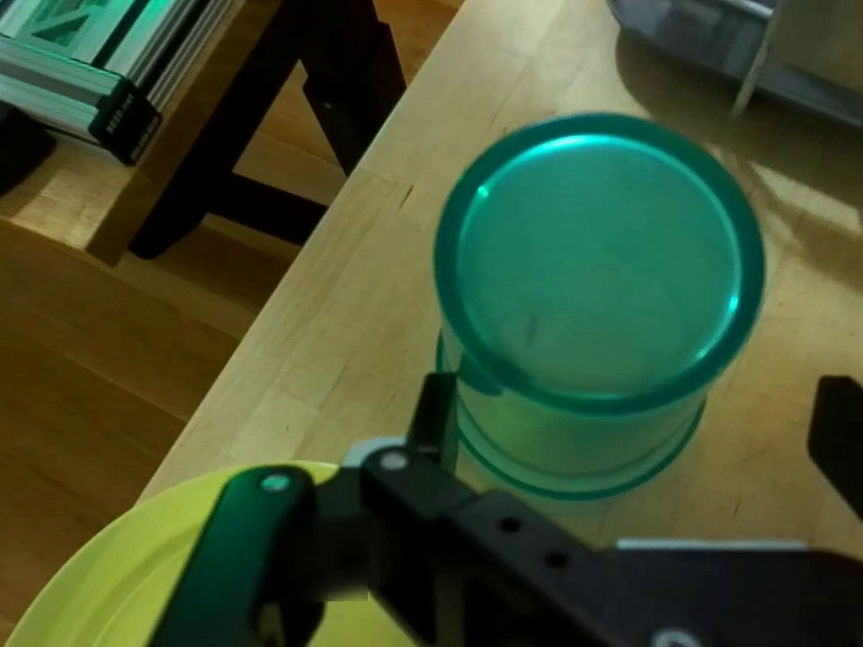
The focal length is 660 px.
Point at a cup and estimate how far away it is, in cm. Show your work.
Pixel: (588, 369)
Edge pixels: (442, 311), (760, 301)
Size in pixels = sqrt((760 - 442)**2 + (311 - 301)**2) = 318 px
Actual size ~ 7.5 cm
Distance = focal length * actual size / size in pixels = 660 * 7.5 / 318 = 15.6 cm
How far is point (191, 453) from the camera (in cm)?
25.5
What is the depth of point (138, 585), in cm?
23.6
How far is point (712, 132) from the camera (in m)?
0.295
